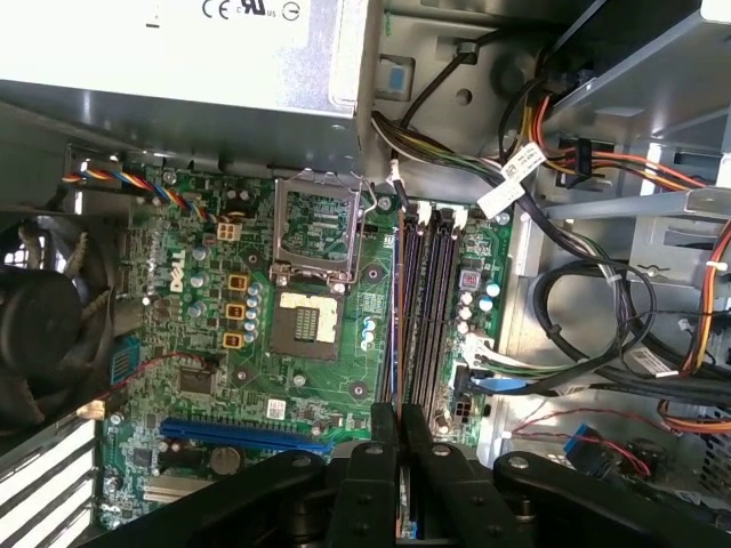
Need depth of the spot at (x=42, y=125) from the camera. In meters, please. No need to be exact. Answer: Close to 0.20 meters.
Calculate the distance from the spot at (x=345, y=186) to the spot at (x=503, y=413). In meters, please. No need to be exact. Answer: Just about 0.18 meters.
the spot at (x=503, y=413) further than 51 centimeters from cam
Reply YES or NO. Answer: NO
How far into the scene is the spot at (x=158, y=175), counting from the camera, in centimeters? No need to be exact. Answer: 28 centimeters.
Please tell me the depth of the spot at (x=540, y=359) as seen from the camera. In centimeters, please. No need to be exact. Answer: Looks like 30 centimeters.
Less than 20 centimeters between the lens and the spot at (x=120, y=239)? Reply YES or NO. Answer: NO
